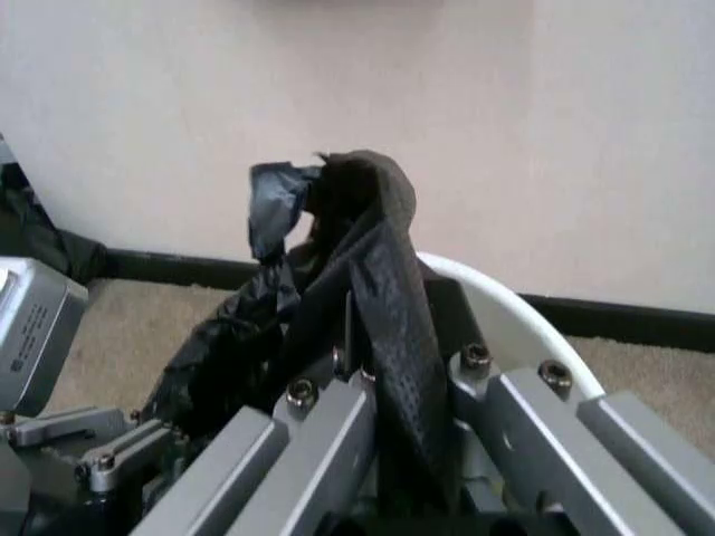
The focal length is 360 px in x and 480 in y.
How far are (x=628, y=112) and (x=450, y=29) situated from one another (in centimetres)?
19.7

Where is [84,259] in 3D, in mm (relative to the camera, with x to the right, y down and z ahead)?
(-485, -14, 651)

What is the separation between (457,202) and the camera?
47.6 cm

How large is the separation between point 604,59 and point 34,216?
2.802 feet

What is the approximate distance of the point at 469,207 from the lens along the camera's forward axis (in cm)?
47.6

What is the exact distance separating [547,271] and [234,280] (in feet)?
1.624

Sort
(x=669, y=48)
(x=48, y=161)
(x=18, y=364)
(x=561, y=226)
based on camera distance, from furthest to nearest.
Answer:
1. (x=48, y=161)
2. (x=561, y=226)
3. (x=669, y=48)
4. (x=18, y=364)

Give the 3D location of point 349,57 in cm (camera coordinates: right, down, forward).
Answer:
(-0.5, -18.1, 41.4)

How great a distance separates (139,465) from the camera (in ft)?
0.504

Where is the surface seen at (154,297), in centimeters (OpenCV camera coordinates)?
(-35.9, 3.8, 65.7)

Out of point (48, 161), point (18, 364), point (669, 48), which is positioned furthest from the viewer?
point (48, 161)

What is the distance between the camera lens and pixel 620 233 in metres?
0.447

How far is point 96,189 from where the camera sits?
1.976 feet

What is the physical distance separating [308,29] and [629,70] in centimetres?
33.2

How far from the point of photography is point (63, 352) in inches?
6.18

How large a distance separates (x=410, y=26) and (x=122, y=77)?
0.385 meters

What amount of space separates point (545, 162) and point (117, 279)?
73.2 cm

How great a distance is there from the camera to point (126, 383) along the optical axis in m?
0.554

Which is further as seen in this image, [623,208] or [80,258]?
[80,258]

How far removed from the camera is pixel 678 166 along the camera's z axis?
393 mm

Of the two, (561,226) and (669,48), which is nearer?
(669,48)

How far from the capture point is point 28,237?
60.8cm

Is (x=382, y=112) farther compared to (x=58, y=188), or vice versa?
(x=58, y=188)
